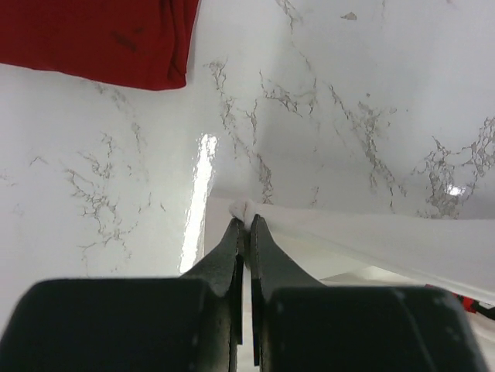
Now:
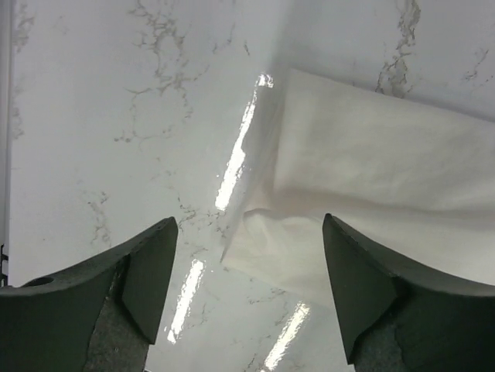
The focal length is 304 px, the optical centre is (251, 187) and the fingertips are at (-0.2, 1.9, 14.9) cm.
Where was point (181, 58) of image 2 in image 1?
[116, 219]
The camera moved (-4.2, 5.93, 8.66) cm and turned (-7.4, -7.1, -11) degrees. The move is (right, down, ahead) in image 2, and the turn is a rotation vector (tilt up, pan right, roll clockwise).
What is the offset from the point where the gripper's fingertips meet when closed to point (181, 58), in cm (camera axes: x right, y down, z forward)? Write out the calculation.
Same point in image 1: (116, 219)
Lens distortion: small
Corrected for the turn = (116, 219) rotated by (7.4, 7.1, 11) degrees = (159, 158)
Disparity in y = 158 − 58 = 100 px
Pixels from centre = 158 − 187 = -29 px
Depth = (focal length × move down − pixels from centre × move ahead) ÷ disparity = (304 × 5.93 − (-29) × 8.66) ÷ 100 = (1802.72 − (-251.14)) ÷ 100 = 2053.86 ÷ 100 = 20.5 cm
Right of the camera = (x − centre x) × depth ÷ focal length = (181 − 251) × 20.5 ÷ 304 = -4.7 cm
Down from the camera = (y − centre y) × depth ÷ focal length = (58 − 187) × 20.5 ÷ 304 = -8.7 cm
From the fingertips = (right, down, depth) − fingertips = (-4.7, -8.7, 20.5) − (-0.2, 1.9, 14.9) = (-4.5, -10.6, 5.6) cm
Between the fingers? no
